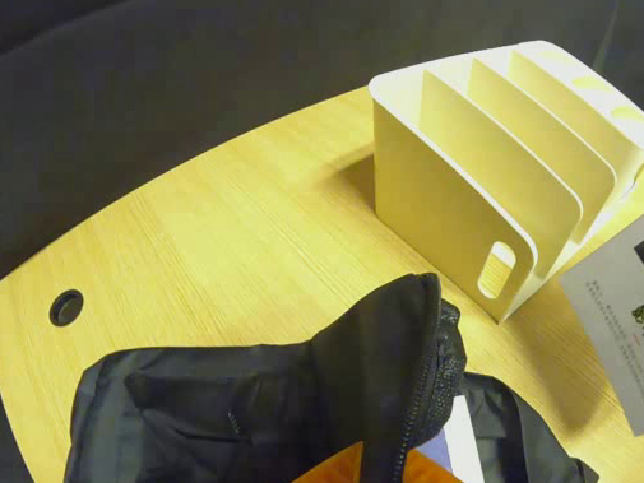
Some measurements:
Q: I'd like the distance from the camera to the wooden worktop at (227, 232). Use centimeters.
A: 51.3 cm.
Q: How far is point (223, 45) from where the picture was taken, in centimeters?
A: 46.9 cm.
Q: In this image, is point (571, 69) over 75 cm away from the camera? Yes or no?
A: No.
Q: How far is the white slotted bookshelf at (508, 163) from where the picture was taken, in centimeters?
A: 37.4 cm.
